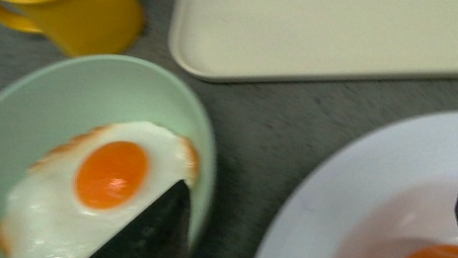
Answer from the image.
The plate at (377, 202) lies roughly 10.4 centimetres from the fingertips.
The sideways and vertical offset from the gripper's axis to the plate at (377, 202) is 3.8 centimetres right and 6.5 centimetres down.
